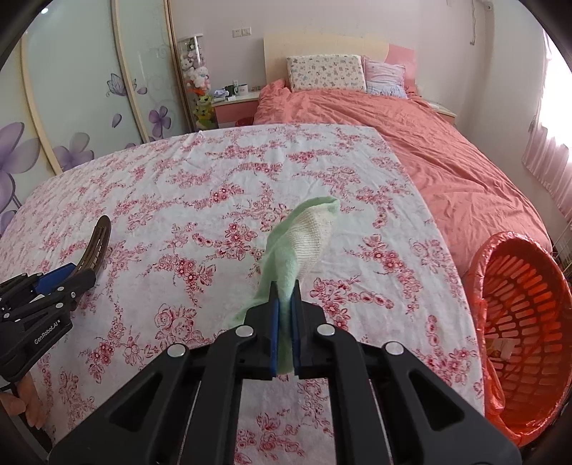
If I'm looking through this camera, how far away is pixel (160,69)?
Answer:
about 1278 mm
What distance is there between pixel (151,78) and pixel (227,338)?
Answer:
about 2003 mm
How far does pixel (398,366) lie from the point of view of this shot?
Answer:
about 55 mm
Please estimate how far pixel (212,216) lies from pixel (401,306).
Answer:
about 180 mm
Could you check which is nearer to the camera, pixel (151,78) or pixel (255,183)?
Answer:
pixel (255,183)
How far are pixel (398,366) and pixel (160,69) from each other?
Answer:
about 2207 mm
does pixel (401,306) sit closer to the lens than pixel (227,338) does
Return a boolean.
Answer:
false
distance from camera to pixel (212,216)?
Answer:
about 204 mm
